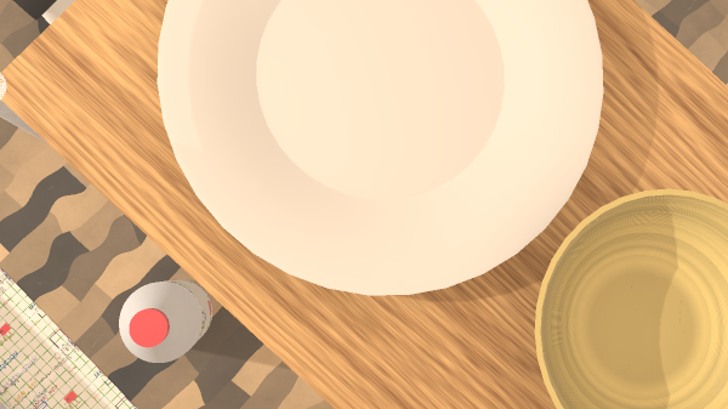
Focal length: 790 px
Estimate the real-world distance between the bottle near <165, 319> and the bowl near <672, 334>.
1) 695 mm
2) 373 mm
2)

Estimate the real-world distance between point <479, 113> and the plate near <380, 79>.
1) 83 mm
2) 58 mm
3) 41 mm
2)

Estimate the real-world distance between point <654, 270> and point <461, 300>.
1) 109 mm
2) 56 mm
1)

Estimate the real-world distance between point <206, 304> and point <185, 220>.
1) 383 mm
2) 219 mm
1)

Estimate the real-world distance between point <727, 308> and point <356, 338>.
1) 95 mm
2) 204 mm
2)

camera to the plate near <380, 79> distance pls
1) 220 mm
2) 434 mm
2)

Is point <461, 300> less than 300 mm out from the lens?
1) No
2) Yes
1)

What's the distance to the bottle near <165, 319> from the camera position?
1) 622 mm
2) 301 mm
1)

